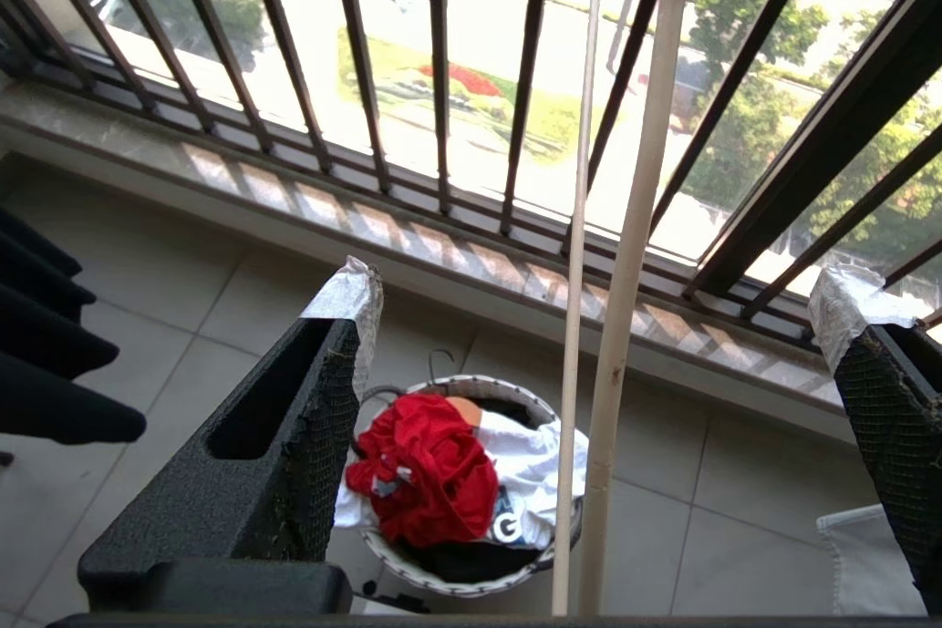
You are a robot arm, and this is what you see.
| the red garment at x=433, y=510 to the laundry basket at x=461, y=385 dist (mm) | 238 |
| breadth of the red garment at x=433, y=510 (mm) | 191 |
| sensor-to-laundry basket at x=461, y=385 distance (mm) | 1052 |
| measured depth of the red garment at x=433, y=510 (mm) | 879 |
